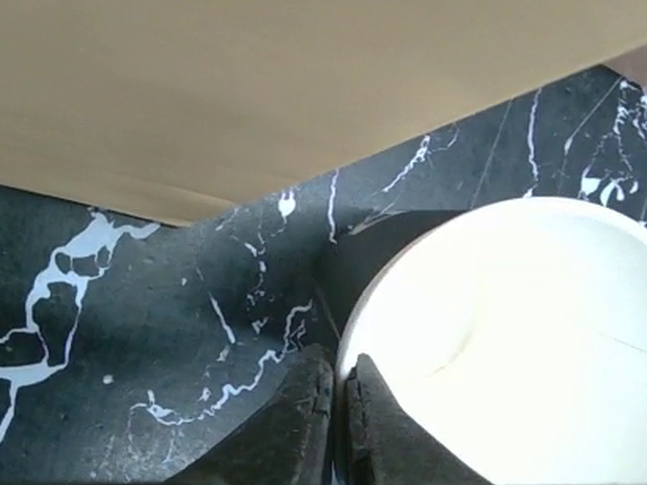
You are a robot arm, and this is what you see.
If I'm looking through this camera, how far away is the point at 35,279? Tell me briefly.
Somewhere near 21.0 cm.
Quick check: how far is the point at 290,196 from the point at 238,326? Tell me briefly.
4.8 cm
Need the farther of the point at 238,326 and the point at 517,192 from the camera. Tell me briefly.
The point at 517,192, by depth.
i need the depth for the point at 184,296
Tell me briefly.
Around 22.6 cm.
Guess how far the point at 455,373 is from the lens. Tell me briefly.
Estimated at 20.7 cm.
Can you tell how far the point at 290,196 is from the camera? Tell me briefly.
The depth is 23.8 cm.
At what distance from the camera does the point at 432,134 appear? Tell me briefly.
The camera is 25.6 cm from the point at 432,134.
